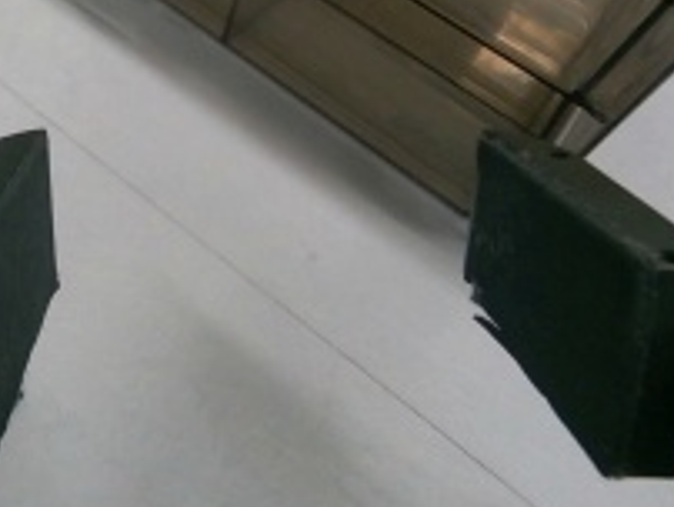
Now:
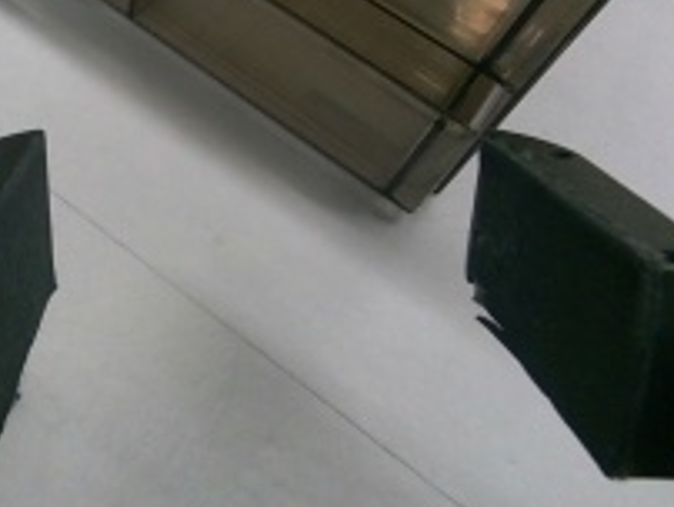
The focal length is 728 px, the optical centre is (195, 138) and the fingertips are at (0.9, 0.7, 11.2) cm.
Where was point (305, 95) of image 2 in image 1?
[391, 118]
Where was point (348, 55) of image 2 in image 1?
[439, 77]
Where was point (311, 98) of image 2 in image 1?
[397, 122]
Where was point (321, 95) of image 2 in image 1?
[408, 118]
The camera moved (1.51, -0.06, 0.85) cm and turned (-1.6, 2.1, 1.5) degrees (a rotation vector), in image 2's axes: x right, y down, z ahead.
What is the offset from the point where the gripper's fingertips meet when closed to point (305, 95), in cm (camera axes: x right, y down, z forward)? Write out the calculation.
Same point in image 1: (391, 118)
Lens distortion: small
With the camera's turn undone = (391, 118) rotated by (1.6, -2.1, -1.5) degrees = (362, 93)
Disparity in x = 362 - 305 = 57 px
Pixels from centre = 362 - 195 = 167 px
Depth = (focal length * move right - pixels from centre * move ahead) / disparity = (728 * 1.51 - 167 * 0.85) / 57 = (1099.28 - 141.95) / 57 = 957.33 / 57 = 16.8 cm
Right of the camera = (x - centre x) * depth / focal length = (305 - 195) * 16.8 / 728 = 2.5 cm
Down from the camera = (y - centre y) * depth / focal length = (95 - 138) * 16.8 / 728 = -1.0 cm
Offset = (right, down, depth) - fingertips = (2.5, -1.0, 16.8) - (0.9, 0.7, 11.2) = (1.6, -1.7, 5.6) cm
Is that point where the fingertips would close? no
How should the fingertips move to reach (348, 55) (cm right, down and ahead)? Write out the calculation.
Same point in image 1: (439, 77)
Lens distortion: small
With the camera's turn undone = (439, 77) rotated by (1.6, -2.1, -1.5) degrees = (408, 51)
Disparity in x = 408 - 348 = 60 px
Pixels from centre = 408 - 195 = 213 px
Depth = (focal length * move right - pixels from centre * move ahead) / disparity = (728 * 1.51 - 213 * 0.85) / 60 = (1099.28 - 181.05) / 60 = 918.23 / 60 = 15.3 cm
Right of the camera = (x - centre x) * depth / focal length = (348 - 195) * 15.3 / 728 = 3.2 cm
Down from the camera = (y - centre y) * depth / focal length = (55 - 138) * 15.3 / 728 = -1.7 cm
Offset = (right, down, depth) - fingertips = (3.2, -1.7, 15.3) - (0.9, 0.7, 11.2) = (2.3, -2.4, 4.1) cm
Is that point where the fingertips would close? no
